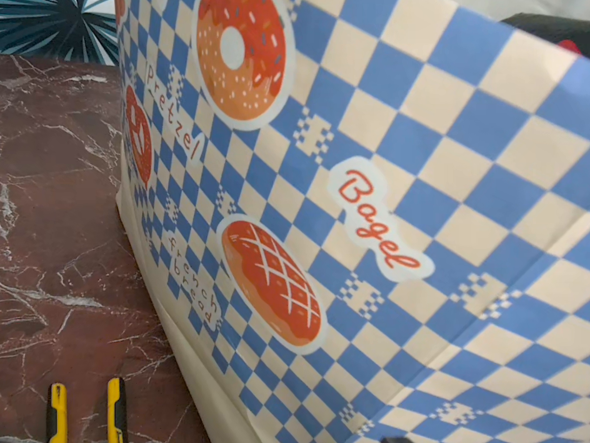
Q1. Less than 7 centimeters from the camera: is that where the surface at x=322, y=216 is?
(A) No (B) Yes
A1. A

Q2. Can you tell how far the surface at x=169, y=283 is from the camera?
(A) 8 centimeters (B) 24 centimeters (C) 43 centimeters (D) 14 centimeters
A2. B

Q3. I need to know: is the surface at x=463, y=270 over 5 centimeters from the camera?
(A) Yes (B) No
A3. A

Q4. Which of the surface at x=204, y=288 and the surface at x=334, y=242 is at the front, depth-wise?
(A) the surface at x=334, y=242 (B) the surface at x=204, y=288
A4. A

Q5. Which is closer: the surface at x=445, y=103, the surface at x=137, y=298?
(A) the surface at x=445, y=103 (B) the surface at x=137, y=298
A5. A

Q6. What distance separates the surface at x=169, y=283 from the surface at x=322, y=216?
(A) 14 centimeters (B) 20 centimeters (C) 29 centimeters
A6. A

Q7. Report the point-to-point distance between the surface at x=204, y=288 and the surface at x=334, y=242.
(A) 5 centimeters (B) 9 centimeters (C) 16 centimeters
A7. B

